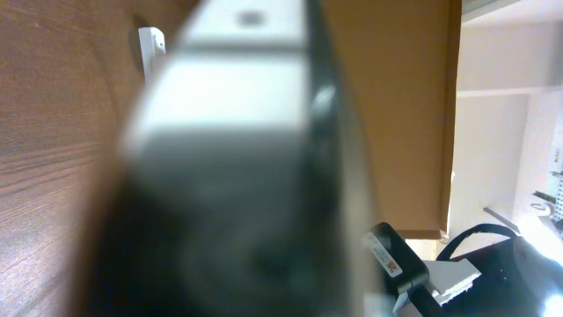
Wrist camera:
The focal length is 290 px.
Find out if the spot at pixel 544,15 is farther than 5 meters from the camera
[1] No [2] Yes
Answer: [1]
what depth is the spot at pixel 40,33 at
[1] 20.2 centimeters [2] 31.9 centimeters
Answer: [2]
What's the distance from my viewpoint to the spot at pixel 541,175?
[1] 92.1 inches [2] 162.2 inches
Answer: [1]
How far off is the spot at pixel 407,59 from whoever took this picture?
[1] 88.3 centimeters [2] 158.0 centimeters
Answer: [1]
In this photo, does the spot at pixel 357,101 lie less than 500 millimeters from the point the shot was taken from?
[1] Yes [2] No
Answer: [2]
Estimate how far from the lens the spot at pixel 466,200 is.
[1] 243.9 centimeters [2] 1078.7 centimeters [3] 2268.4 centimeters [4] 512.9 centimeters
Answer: [1]
